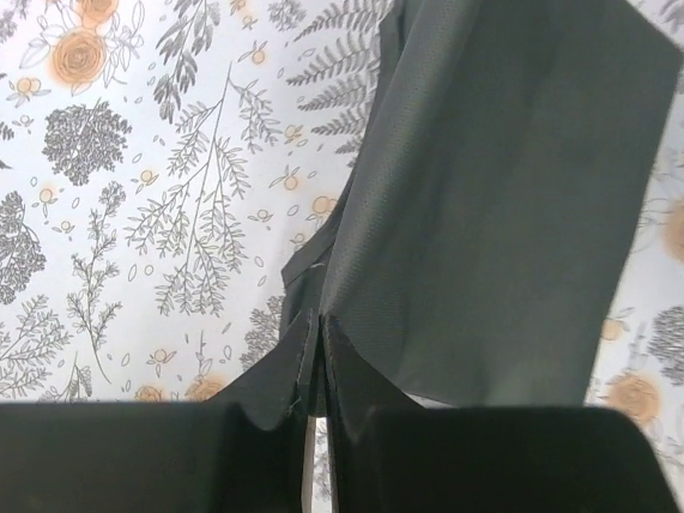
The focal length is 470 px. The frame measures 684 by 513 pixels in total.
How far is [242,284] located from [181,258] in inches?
1.73

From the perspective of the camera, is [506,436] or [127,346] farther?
[127,346]

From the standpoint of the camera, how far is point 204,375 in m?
0.288

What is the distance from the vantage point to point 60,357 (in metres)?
0.295

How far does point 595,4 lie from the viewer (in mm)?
272

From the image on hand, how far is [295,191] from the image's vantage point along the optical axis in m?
0.297

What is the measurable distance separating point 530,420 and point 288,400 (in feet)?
0.170

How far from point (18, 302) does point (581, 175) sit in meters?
0.361

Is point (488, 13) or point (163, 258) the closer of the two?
point (488, 13)

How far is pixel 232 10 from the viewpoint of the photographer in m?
0.313

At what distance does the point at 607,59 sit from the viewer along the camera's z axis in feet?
0.899

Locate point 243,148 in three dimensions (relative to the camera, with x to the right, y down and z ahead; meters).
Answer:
(-0.064, -0.070, 0.302)

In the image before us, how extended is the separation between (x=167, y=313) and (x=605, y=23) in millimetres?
312

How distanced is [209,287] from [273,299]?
0.042 meters

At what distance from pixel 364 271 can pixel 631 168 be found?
0.679 ft

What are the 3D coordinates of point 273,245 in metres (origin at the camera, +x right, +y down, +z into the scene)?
(-0.043, -0.007, 0.294)

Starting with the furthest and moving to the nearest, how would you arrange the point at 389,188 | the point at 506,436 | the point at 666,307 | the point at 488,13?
the point at 666,307
the point at 488,13
the point at 389,188
the point at 506,436

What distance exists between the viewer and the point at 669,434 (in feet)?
0.882

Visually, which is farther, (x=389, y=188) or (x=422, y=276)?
(x=422, y=276)

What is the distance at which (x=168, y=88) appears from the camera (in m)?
0.310

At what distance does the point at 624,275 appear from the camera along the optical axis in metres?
0.280

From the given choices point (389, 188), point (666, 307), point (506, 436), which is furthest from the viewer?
point (666, 307)

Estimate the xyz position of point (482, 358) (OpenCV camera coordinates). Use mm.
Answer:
(77, 56, 259)
